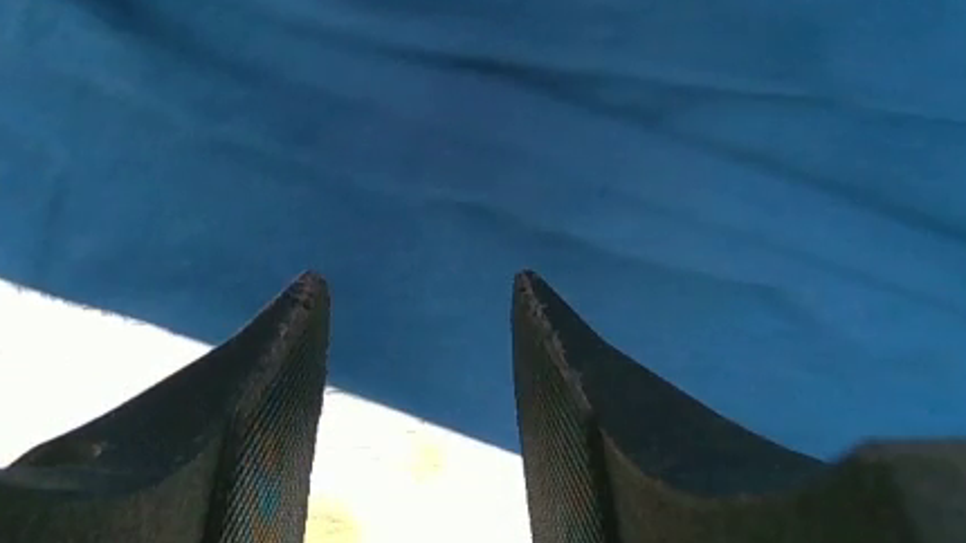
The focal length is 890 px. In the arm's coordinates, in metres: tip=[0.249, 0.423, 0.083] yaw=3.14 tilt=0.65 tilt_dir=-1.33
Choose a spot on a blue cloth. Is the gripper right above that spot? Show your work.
Blue cloth: pixel (726, 19)
Where the gripper would land: (465, 200)
Offset right in the picture ≈ 0.055 m
Offset up in the picture ≈ 0.041 m
Picture right, in the arm's axes = (cos(yaw), sin(yaw)) = (cos(3.14), sin(3.14)) = (-1.000, 0.002)
Picture up, in the arm's axes = (-sin(yaw), cos(yaw)) = (-0.002, -1.000)
Move = offset right × picture right + offset up × picture up = 0.055 × (-1.000, 0.002) + 0.041 × (-0.002, -1.000) = (-0.055, -0.041) m
Goal = tip + move = (0.249, 0.423) + (-0.055, -0.041) = (0.194, 0.382) m
Length of the move = √((-0.055)² + (-0.041)²) = 0.069 m
Lined up (within 0.02 m)? 0.069 ≥ 0.02, so no
